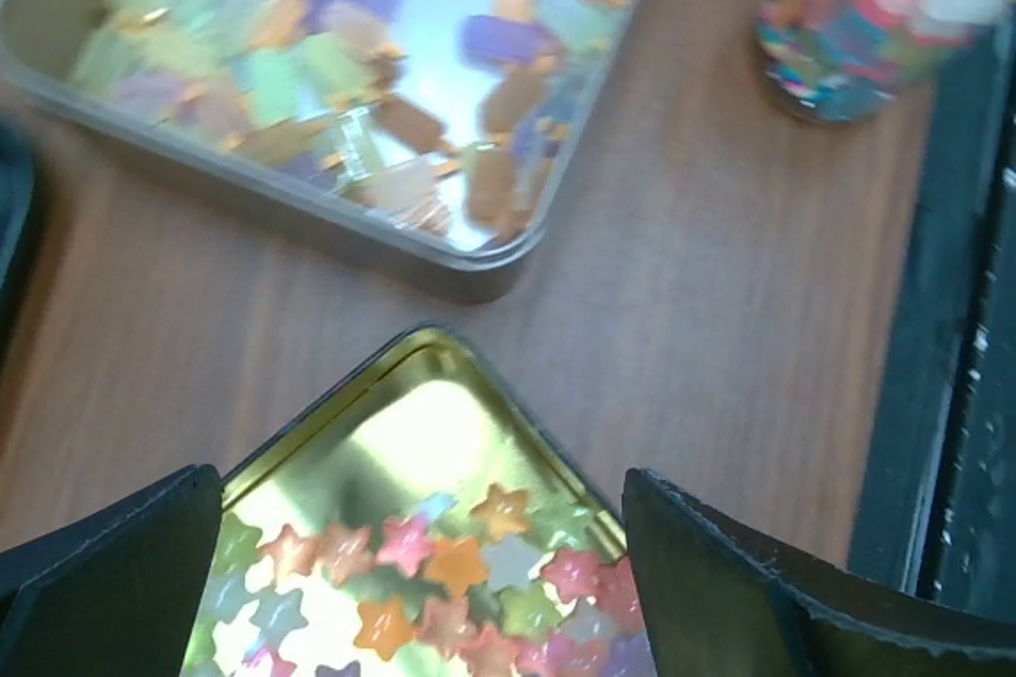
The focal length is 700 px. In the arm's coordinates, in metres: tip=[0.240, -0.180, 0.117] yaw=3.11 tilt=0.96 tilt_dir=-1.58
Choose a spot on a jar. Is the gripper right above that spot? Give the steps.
Jar: at (871, 13)
Spot straight below the gripper: (443, 472)
Offset right in the image ≈ 0.137 m
Offset up in the image ≈ 0.143 m
Image right, in the arm's axes = (cos(yaw), sin(yaw)) = (cos(3.11), sin(3.11)) = (-1.000, 0.032)
Image up, in the arm's axes = (-sin(yaw), cos(yaw)) = (-0.032, -1.000)
Move = offset right · image right + offset up · image up = 0.137 · (-1.000, 0.032) + 0.143 · (-0.032, -1.000) = (-0.142, -0.139) m
Target = tip + move = (0.240, -0.180) + (-0.142, -0.139) = (0.098, -0.319) m
Length of the move = √((-0.142)² + (-0.139)²) = 0.199 m
Lined up (within 0.02 m)? 0.199 ≥ 0.02, so no
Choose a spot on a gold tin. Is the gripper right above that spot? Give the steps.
Gold tin: at (521, 647)
Spot straight below the gripper: (443, 472)
Offset right in the image ≈ 0.027 m
Offset up in the image ≈ -0.061 m
Image right, in the arm's axes = (cos(yaw), sin(yaw)) = (cos(3.11), sin(3.11)) = (-1.000, 0.032)
Image up, in the arm's axes = (-sin(yaw), cos(yaw)) = (-0.032, -1.000)
Move = offset right · image right + offset up · image up = 0.027 · (-1.000, 0.032) + (-0.061) · (-0.032, -1.000) = (-0.025, 0.062) m
Target = tip + move = (0.240, -0.180) + (-0.025, 0.062) = (0.215, -0.118) m
Length of the move = √((-0.025)² + 0.062²) = 0.067 m
Lined up (within 0.02 m)? 0.067 ≥ 0.02, so no
